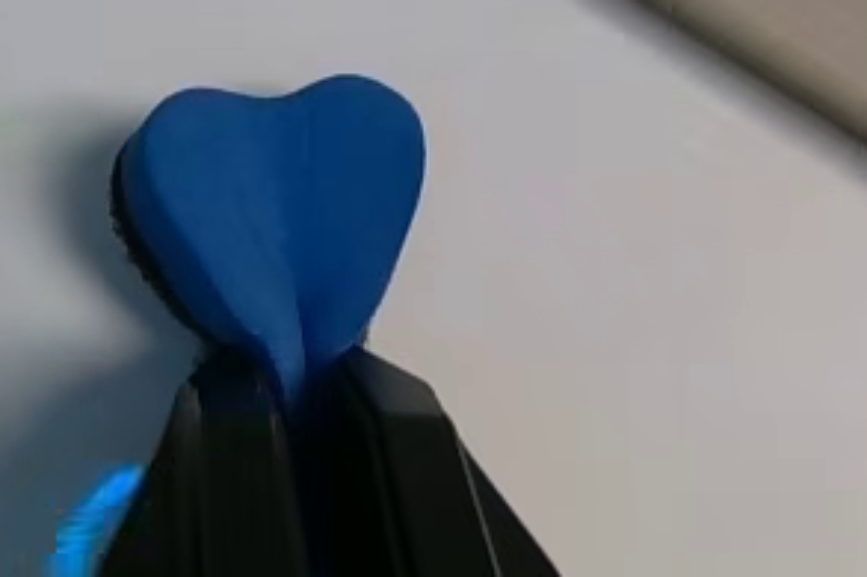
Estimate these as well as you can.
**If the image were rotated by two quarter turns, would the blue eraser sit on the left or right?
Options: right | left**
right

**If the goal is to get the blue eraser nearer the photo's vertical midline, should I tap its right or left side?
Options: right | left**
left

